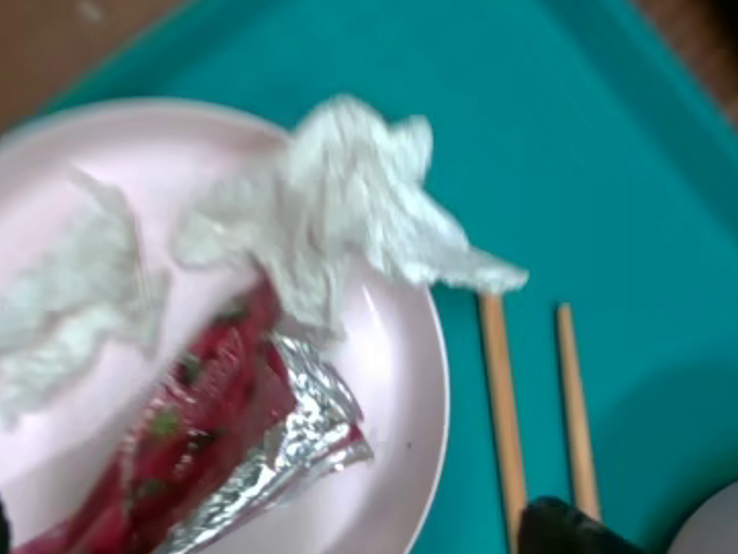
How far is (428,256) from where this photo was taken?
0.195 metres

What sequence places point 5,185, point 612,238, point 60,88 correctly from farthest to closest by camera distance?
point 612,238 → point 60,88 → point 5,185

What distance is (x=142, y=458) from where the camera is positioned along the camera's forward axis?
19.5 cm

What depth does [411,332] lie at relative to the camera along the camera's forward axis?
0.219m

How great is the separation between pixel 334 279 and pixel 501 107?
94mm

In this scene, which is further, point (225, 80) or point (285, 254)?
point (225, 80)

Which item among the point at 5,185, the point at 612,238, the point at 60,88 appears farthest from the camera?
the point at 612,238

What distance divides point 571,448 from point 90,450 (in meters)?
0.162

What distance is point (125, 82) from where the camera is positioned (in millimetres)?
218

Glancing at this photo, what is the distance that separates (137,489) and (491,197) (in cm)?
15.3

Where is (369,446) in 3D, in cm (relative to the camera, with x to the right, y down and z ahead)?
(-0.1, 5.6, 22.3)

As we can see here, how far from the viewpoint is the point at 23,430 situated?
0.207 m

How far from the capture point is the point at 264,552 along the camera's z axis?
217 millimetres

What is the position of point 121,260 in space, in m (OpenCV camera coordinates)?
(-0.084, -0.006, 0.216)

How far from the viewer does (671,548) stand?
9.25 inches

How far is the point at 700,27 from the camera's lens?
0.853ft

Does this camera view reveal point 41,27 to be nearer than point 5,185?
No

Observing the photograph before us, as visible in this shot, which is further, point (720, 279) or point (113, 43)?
point (720, 279)

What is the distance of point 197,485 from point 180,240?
0.081m

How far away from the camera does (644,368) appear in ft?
0.802

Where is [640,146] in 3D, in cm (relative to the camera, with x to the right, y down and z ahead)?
(9.4, -4.6, 25.2)

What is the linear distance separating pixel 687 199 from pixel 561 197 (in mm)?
45

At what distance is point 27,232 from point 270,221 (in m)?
0.083
